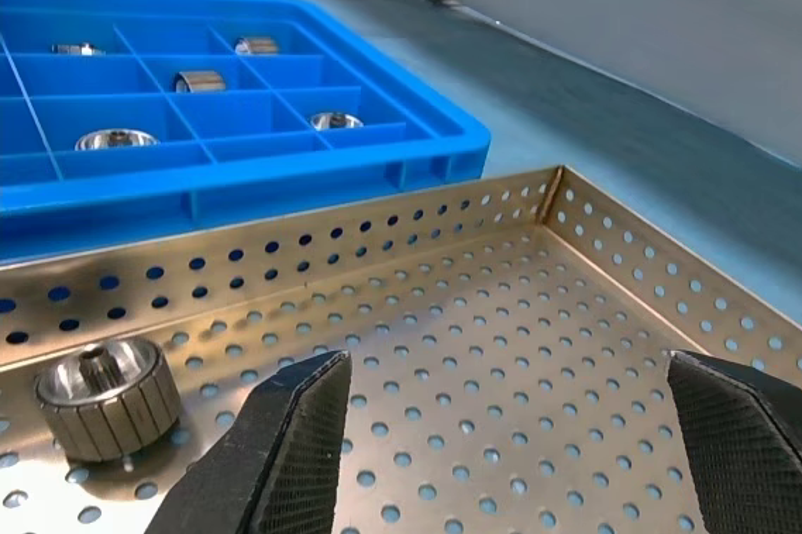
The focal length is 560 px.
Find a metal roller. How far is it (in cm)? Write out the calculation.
Pixel: (107, 399)
Endpoints: (86, 347), (134, 451)
Size in pixels = √((134 − 86)² + (451 − 347)²) = 115 px
Actual size ≈ 3.4 cm
Distance from the camera = focal length × actual size / size in pixels = 560 × 3.4 / 115 = 16.6 cm
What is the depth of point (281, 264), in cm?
23.2
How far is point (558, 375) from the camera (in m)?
0.244
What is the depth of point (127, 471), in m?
0.169
